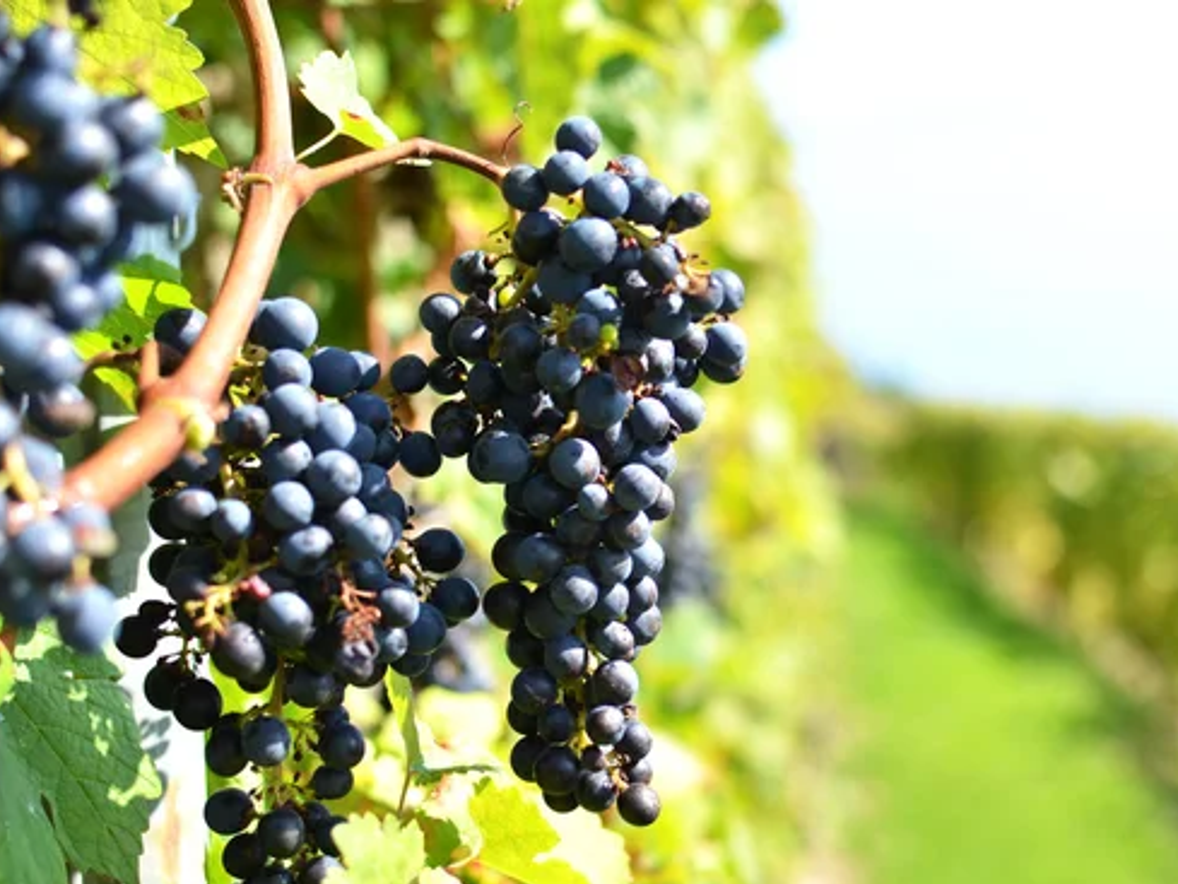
Tell me the width of the vine stem located at (393,157) in the real world.
4 millimeters
So how long's the vine stem located at (393,157)?
55 millimeters
The grape bunch located at (579,442) length?
183 millimeters
